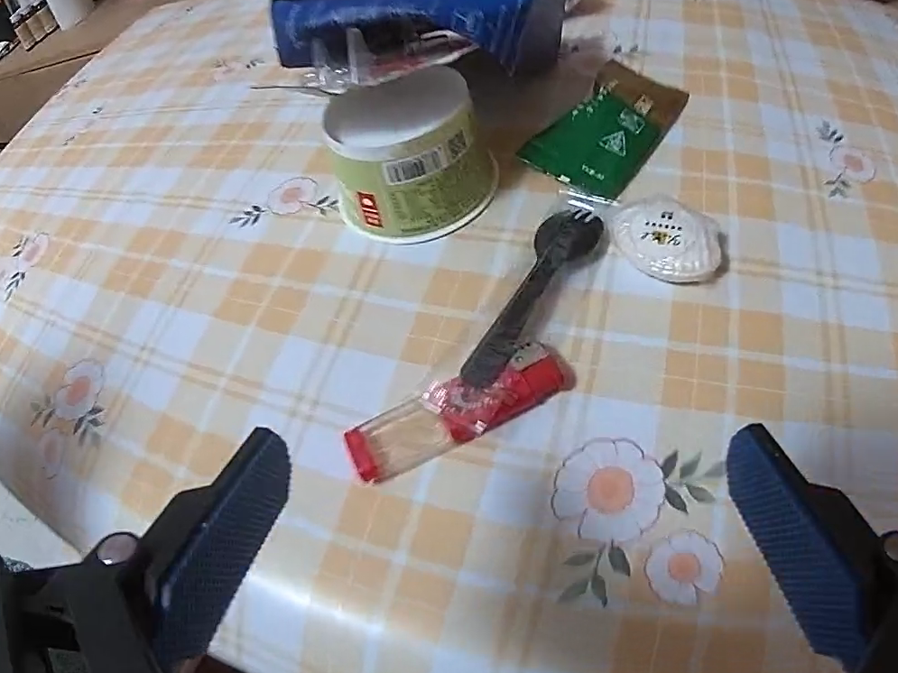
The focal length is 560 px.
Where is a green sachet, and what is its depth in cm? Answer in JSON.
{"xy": [597, 147], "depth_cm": 27.7}
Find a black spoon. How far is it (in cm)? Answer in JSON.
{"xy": [567, 236], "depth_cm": 24.6}
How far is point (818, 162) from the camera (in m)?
0.27
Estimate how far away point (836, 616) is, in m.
0.06
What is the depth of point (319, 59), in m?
0.26
